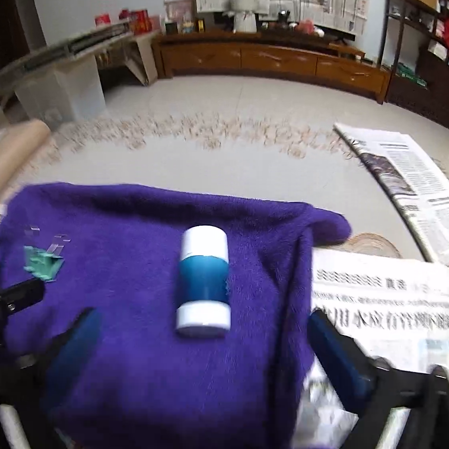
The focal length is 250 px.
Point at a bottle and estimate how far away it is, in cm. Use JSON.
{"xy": [205, 281], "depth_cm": 15.8}
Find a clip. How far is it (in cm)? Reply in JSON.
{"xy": [43, 263], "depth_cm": 20.0}
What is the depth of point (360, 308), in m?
0.170
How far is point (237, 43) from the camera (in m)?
1.332
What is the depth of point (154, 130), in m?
0.353
